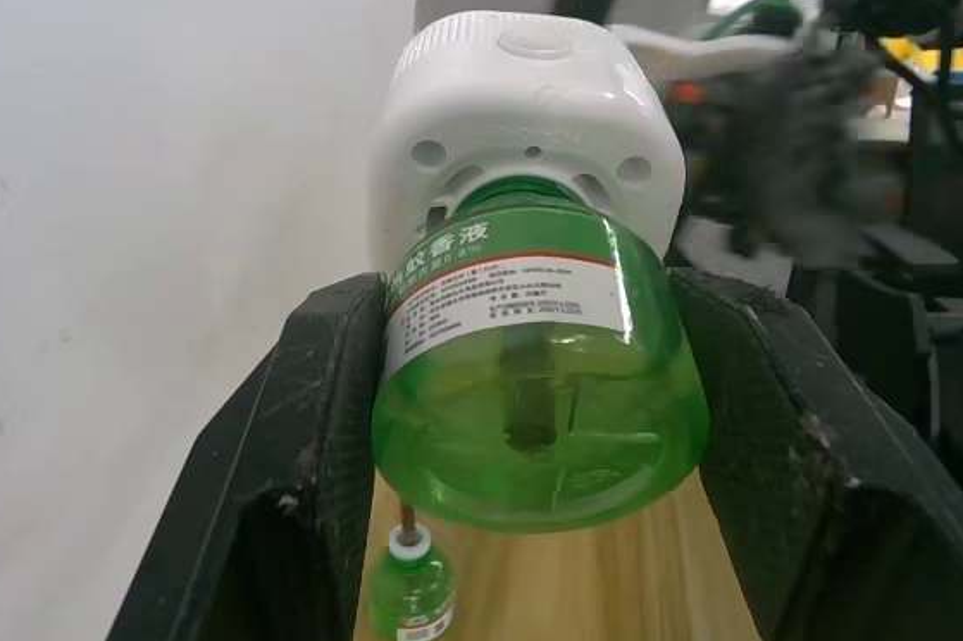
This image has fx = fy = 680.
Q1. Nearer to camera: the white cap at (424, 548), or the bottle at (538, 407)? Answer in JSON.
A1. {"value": "bottle"}

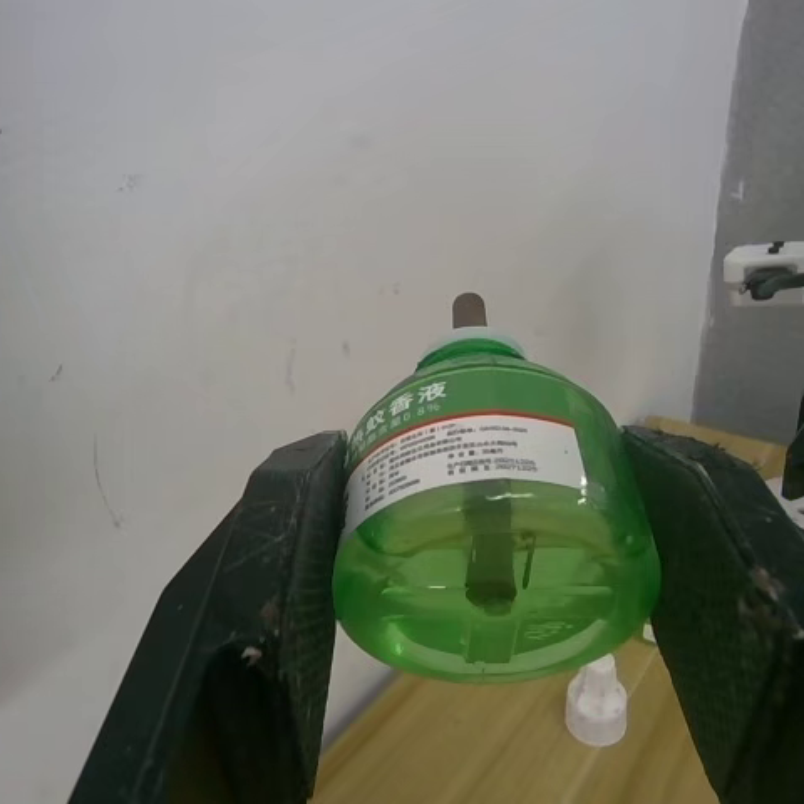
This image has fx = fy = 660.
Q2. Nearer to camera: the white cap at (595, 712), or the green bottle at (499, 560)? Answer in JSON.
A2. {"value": "green bottle"}

